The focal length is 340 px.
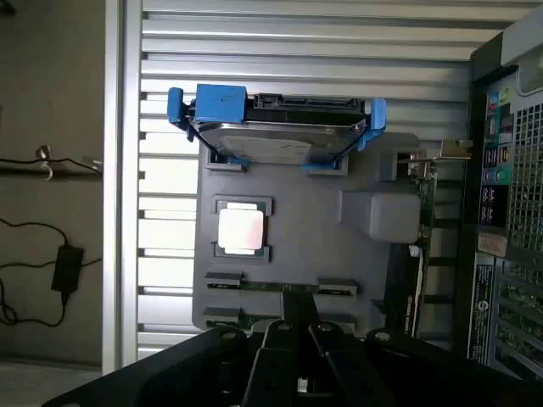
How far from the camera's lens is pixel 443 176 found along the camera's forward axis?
0.337 m

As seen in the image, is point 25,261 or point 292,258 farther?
point 25,261

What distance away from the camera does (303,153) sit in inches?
10.16

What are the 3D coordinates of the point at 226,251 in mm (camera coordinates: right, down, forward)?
(-42, 43, 324)

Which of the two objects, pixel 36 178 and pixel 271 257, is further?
pixel 36 178

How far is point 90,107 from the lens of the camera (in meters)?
1.187

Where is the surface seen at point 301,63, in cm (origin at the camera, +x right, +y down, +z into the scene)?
(3.1, -14.6, 33.6)

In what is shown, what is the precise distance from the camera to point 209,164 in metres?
0.295

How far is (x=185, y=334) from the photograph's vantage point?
349mm

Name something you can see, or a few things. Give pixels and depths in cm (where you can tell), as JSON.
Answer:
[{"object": "ram", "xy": [281, 287]}, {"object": "grey holder", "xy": [323, 246], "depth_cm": 33.3}]

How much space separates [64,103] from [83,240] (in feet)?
1.633

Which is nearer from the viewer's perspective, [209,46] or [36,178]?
[209,46]

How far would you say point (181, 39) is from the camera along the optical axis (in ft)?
1.108

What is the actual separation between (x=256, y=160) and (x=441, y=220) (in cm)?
19.8

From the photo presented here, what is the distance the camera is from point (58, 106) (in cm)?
119.3

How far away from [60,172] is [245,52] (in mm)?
1136

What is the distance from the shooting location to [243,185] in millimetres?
332

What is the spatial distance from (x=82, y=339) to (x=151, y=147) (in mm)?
1183
